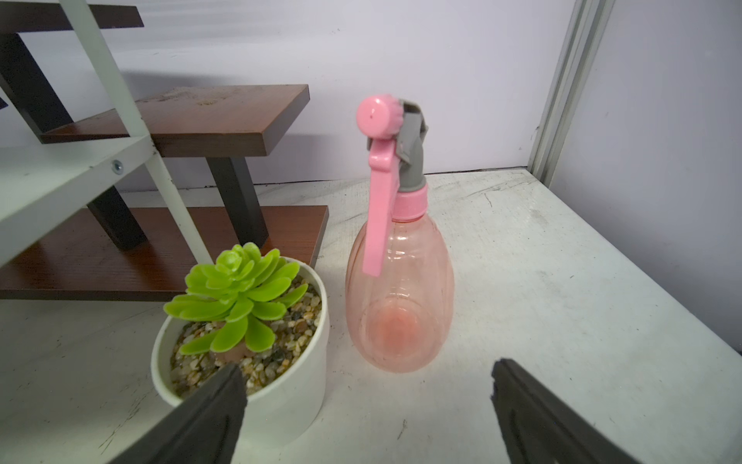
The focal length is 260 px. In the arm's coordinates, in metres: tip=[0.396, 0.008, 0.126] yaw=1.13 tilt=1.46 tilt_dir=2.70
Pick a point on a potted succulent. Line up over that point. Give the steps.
Potted succulent: pixel (266, 305)
Spot straight below the gripper: below the image
Gap right in the image ≈ -0.054 m
Gap up in the image ≈ 0.041 m
Image right, in the arm's axes = (cos(yaw), sin(yaw)) = (cos(1.13), sin(1.13)) = (0.427, 0.904)
Image up, in the arm's axes = (-sin(yaw), cos(yaw)) = (-0.904, 0.427)
Move = gap right * image right + gap up * image up = -0.054 * (0.427, 0.904) + 0.041 * (-0.904, 0.427) = (-0.060, -0.031) m
Goal = tip + move = (0.396, 0.008) + (-0.060, -0.031) = (0.336, -0.023) m
Length of the move = sqrt((-0.060)^2 + (-0.031)^2) = 0.068 m
Lined up already (within 0.02 m)? 0.068 >= 0.02, so no
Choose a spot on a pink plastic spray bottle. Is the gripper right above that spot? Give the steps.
Pink plastic spray bottle: pixel (400, 273)
Spot straight below the gripper: below the image
Gap right in the image ≈ 0.019 m
Gap up in the image ≈ 0.068 m
Image right, in the arm's axes = (cos(yaw), sin(yaw)) = (cos(1.13), sin(1.13)) = (0.427, 0.904)
Image up, in the arm's axes = (-sin(yaw), cos(yaw)) = (-0.904, 0.427)
Move = gap right * image right + gap up * image up = 0.019 * (0.427, 0.904) + 0.068 * (-0.904, 0.427) = (-0.053, 0.046) m
Goal = tip + move = (0.396, 0.008) + (-0.053, 0.046) = (0.343, 0.054) m
Length of the move = sqrt((-0.053)^2 + 0.046^2) = 0.070 m
Lined up (within 0.02 m)? 0.070 >= 0.02, so no
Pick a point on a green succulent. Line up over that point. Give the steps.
Green succulent: pixel (235, 290)
Spot straight below the gripper: below the image
Gap right in the image ≈ -0.065 m
Gap up in the image ≈ 0.039 m
Image right, in the arm's axes = (cos(yaw), sin(yaw)) = (cos(1.13), sin(1.13)) = (0.427, 0.904)
Image up, in the arm's axes = (-sin(yaw), cos(yaw)) = (-0.904, 0.427)
Move = gap right * image right + gap up * image up = -0.065 * (0.427, 0.904) + 0.039 * (-0.904, 0.427) = (-0.063, -0.042) m
Goal = tip + move = (0.396, 0.008) + (-0.063, -0.042) = (0.333, -0.034) m
Length of the move = sqrt((-0.063)^2 + (-0.042)^2) = 0.076 m
Lined up already (within 0.02 m)? 0.076 >= 0.02, so no
